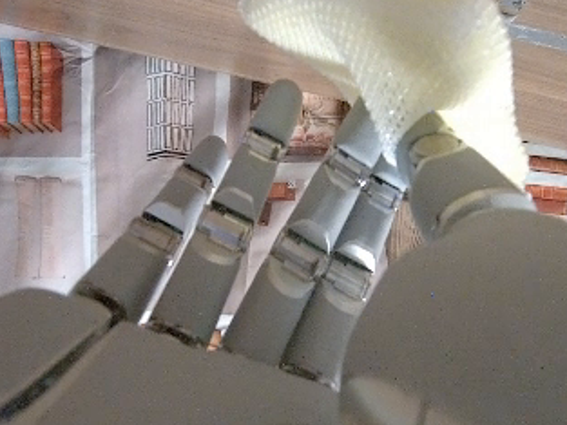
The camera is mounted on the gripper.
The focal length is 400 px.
Input: How far does the spot at [339, 293] lie from the point of view of this shot?
Output: Around 11.9 cm.
Input: So how much further back is the spot at [69, 181] than the spot at [490, 187], then?
Output: Around 47.0 cm.
Input: By how much does the camera's distance to the spot at [22, 96] exceed its distance to the spot at [432, 22]?
Output: Around 45.0 cm.
Input: Could you check which is nearer to the camera, the spot at [51, 17] or the spot at [31, 78]?
Output: The spot at [51, 17].
